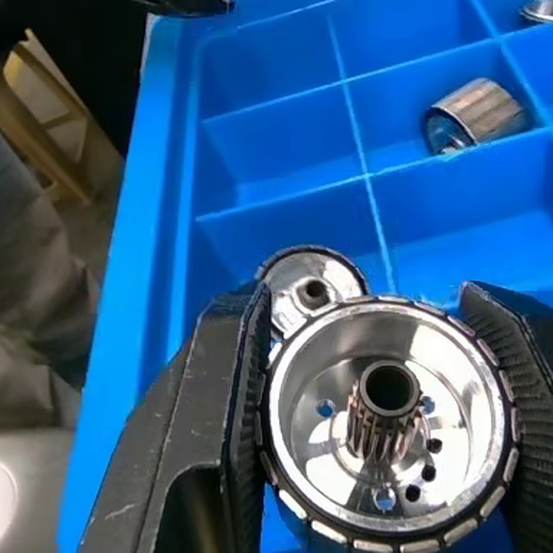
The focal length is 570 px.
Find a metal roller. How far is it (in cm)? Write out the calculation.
Pixel: (386, 439)
Edges: (324, 314), (446, 546)
Size in pixels = sqrt((446 - 324)**2 + (546 - 314)**2) = 262 px
True size ~ 3.5 cm
Depth = focal length * true size / size in pixels = 570 * 3.5 / 262 = 7.6 cm
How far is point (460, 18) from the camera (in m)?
0.230
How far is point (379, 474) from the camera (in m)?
0.074
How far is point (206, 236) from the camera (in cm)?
17.7
